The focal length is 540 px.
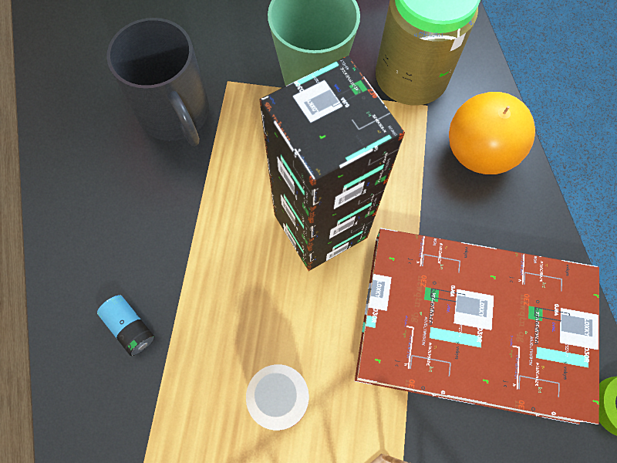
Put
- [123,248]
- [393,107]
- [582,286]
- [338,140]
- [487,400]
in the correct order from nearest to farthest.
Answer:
[338,140]
[487,400]
[582,286]
[123,248]
[393,107]

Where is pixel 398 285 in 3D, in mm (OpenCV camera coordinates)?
(80, 48, 477)

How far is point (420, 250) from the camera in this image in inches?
19.21

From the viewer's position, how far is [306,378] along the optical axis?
1.577ft

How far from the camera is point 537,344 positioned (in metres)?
0.46

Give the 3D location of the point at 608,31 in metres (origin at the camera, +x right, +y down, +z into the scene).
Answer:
(0.937, -0.624, 1.674)

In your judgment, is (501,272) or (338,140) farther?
(501,272)

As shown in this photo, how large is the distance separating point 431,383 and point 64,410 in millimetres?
318

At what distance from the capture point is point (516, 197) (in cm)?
54.3

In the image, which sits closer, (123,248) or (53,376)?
(53,376)

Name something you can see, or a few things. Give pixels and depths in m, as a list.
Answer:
- box [328,158]: 0.328 m
- cup [311,34]: 0.561 m
- mug [156,63]: 0.553 m
- book [483,327]: 0.465 m

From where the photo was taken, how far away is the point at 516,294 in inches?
18.71

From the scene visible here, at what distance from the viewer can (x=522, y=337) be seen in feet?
1.52

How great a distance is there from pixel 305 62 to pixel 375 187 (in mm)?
163

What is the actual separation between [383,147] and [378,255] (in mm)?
166

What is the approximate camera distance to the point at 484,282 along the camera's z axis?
0.48m

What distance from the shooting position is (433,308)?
47.0 centimetres

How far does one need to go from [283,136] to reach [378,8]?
14.29 inches
